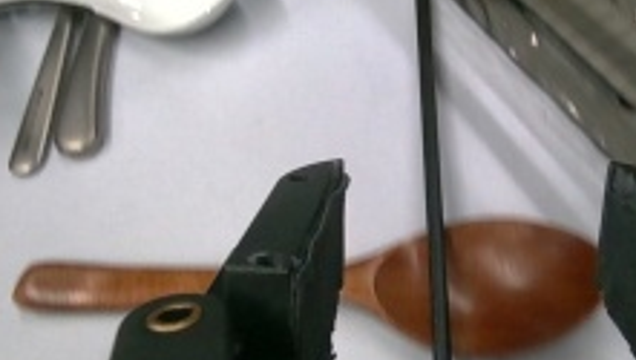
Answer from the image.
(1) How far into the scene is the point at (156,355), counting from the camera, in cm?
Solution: Its depth is about 6.5 centimeters.
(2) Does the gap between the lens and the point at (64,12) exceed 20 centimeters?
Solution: yes
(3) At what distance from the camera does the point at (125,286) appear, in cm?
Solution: Estimated at 20.8 centimeters.
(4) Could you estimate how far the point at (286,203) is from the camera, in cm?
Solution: 8.7 centimeters or so.
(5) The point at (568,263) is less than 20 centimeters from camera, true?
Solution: yes
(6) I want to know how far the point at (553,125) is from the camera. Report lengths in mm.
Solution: It's 204 millimeters away.
